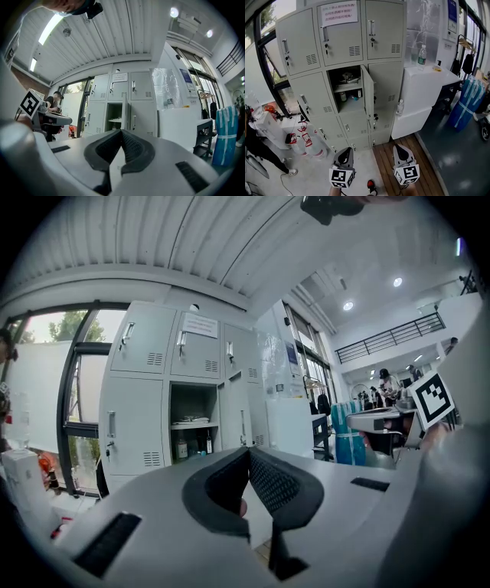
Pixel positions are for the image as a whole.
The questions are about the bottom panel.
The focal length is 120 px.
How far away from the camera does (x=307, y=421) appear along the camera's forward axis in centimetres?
94.6

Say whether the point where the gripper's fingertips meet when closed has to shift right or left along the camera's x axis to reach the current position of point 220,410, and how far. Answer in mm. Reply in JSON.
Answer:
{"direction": "left", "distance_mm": 143}

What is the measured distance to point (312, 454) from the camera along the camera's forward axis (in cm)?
91.2

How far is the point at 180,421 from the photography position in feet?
1.78

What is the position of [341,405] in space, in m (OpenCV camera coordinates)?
(1.242, 0.180, 1.239)

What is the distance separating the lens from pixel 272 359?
1.04 m

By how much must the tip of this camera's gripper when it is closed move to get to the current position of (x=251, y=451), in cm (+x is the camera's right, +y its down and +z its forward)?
(-0.3, 0.1, -1.2)

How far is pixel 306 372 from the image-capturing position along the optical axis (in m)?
2.99

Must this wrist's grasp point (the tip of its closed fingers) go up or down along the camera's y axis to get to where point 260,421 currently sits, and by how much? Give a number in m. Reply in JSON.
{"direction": "down", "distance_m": 0.140}

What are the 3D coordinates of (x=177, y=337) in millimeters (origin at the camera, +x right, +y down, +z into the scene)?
(-364, -289, 528)

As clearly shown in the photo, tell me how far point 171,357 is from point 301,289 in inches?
204.14

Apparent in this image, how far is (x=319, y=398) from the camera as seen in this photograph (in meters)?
2.76

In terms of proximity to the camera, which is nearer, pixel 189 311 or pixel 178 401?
pixel 189 311

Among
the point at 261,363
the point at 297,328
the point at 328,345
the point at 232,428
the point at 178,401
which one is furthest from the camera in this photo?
the point at 328,345

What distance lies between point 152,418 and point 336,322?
27.710 ft

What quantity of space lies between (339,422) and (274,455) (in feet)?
5.50

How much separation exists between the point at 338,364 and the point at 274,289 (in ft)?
21.61

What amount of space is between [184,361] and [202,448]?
0.54 metres

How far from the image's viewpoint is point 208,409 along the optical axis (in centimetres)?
81.1

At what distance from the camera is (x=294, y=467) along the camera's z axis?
6.6 cm

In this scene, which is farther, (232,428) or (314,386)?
(314,386)

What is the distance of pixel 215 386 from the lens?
626 mm

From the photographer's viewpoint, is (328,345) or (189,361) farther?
(328,345)

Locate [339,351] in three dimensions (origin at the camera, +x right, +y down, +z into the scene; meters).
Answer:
(5.519, -2.389, 5.505)

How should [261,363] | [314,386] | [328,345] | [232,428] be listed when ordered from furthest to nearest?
[328,345]
[314,386]
[261,363]
[232,428]

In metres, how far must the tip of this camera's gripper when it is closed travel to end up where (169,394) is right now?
0.51

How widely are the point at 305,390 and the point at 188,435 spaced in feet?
6.87
